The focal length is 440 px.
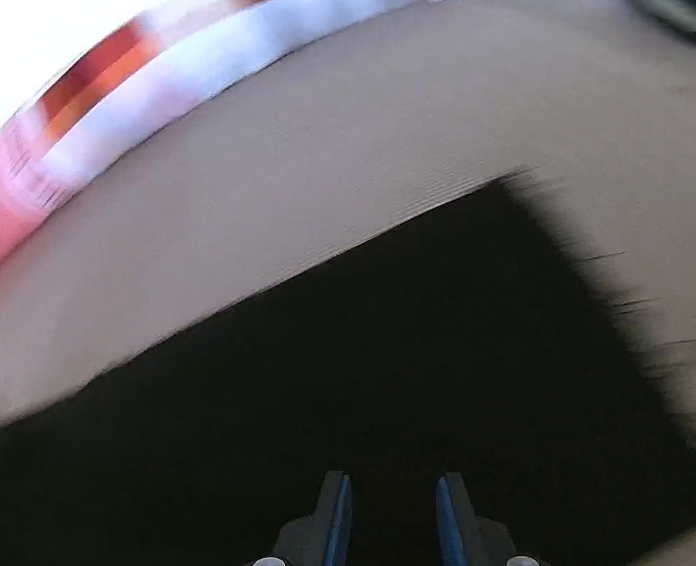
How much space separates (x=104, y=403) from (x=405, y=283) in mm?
223

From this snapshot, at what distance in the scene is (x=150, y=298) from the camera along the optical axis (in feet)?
1.054

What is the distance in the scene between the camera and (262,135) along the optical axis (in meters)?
0.408

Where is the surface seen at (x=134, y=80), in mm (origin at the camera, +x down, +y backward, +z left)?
(-244, -421, 245)

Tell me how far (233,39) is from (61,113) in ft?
0.734

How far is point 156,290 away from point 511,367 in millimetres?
268

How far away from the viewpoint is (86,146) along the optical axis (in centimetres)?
44.9

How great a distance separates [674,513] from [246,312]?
0.846 feet

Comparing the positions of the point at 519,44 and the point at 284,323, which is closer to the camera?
the point at 284,323

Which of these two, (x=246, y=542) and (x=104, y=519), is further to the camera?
(x=104, y=519)

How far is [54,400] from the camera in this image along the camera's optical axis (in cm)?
30.1

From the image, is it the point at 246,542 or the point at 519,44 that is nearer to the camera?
the point at 246,542

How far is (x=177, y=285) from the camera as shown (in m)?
0.316

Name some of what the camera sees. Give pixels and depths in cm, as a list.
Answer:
- pants (322,401): 21.2 cm

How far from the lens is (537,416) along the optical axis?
0.172 m

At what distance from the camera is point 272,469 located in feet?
0.652

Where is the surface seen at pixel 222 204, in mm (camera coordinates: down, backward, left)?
(-70, -358, 107)

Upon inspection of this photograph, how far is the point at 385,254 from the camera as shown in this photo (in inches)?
10.14
